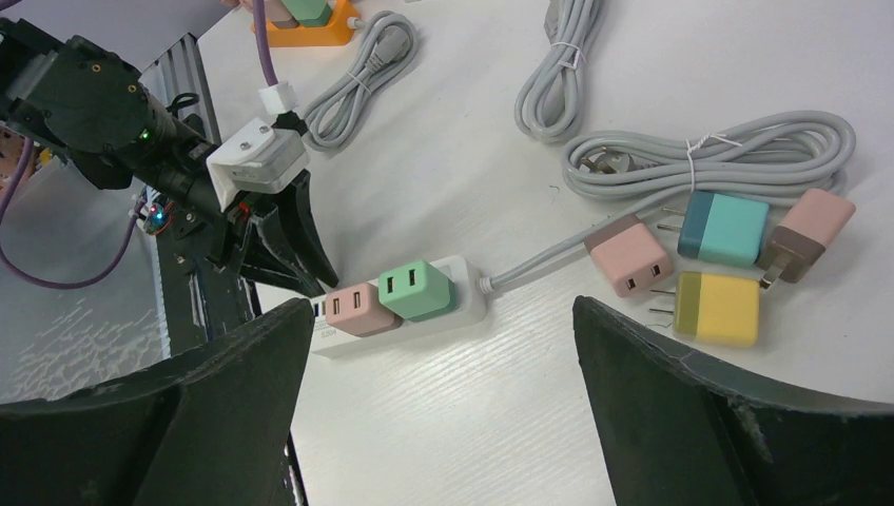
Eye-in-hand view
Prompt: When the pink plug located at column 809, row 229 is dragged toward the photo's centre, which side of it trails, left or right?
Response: right

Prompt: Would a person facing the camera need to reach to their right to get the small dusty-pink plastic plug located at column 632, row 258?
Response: no

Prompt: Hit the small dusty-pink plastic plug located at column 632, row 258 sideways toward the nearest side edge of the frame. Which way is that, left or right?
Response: right

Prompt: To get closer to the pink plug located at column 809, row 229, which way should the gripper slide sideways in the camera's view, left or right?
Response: right

